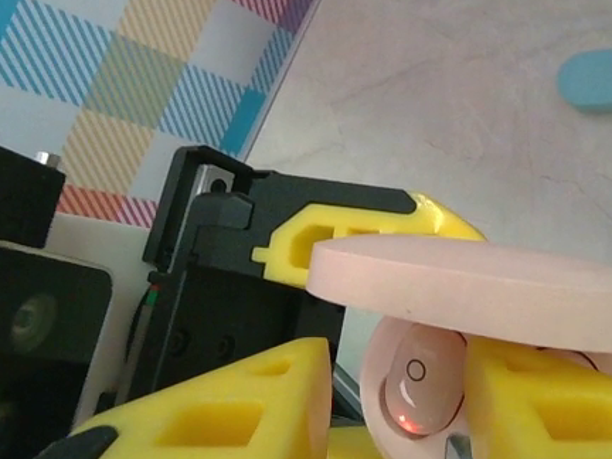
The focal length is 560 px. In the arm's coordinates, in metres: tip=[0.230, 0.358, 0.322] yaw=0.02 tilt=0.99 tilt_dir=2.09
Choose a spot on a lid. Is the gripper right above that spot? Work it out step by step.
Lid: at (493, 298)
Going straight down, the gripper lands at: (450, 365)
Gap right in the image ~ 0.024 m
Gap up in the image ~ 0.008 m
Image right, in the arm's axes = (cos(yaw), sin(yaw)) = (cos(0.02), sin(0.02)) = (1.000, 0.020)
Image up, in the arm's axes = (-sin(yaw), cos(yaw)) = (-0.020, 1.000)
Move = gap right * image right + gap up * image up = 0.024 * (1.000, 0.020) + 0.008 * (-0.020, 1.000) = (0.024, 0.008) m
Goal = tip + move = (0.230, 0.358) + (0.024, 0.008) = (0.254, 0.366) m
Length of the move = sqrt(0.024**2 + 0.008**2) = 0.025 m
Lined up (within 0.02 m)? 0.025 >= 0.02, so no
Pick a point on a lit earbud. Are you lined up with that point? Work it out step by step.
Lit earbud: at (415, 388)
Going straight down, the gripper lands at: (450, 365)
Gap right in the image ~ -0.009 m
Gap up in the image ~ -0.005 m
Image right, in the arm's axes = (cos(yaw), sin(yaw)) = (cos(0.02), sin(0.02)) = (1.000, 0.020)
Image up, in the arm's axes = (-sin(yaw), cos(yaw)) = (-0.020, 1.000)
Move = gap right * image right + gap up * image up = -0.009 * (1.000, 0.020) + (-0.005) * (-0.020, 1.000) = (-0.009, -0.005) m
Goal = tip + move = (0.230, 0.358) + (-0.009, -0.005) = (0.221, 0.353) m
Length of the move = sqrt((-0.009)**2 + (-0.005)**2) = 0.010 m
Lined up (within 0.02 m)? 0.010 < 0.02, so yes
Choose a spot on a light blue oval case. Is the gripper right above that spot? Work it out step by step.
Light blue oval case: at (602, 82)
Going straight down, the gripper lands at: (450, 365)
Gap right in the image ~ -0.026 m (measured in the arm's xy plane; from this camera angle, the point appears right of the landing spot)
Gap up in the image ~ 0.180 m
Image right, in the arm's axes = (cos(yaw), sin(yaw)) = (cos(0.02), sin(0.02)) = (1.000, 0.020)
Image up, in the arm's axes = (-sin(yaw), cos(yaw)) = (-0.020, 1.000)
Move = gap right * image right + gap up * image up = -0.026 * (1.000, 0.020) + 0.180 * (-0.020, 1.000) = (-0.030, 0.179) m
Goal = tip + move = (0.230, 0.358) + (-0.030, 0.179) = (0.200, 0.537) m
Length of the move = sqrt((-0.030)**2 + 0.179**2) = 0.181 m
Lined up (within 0.02 m)? 0.181 >= 0.02, so no
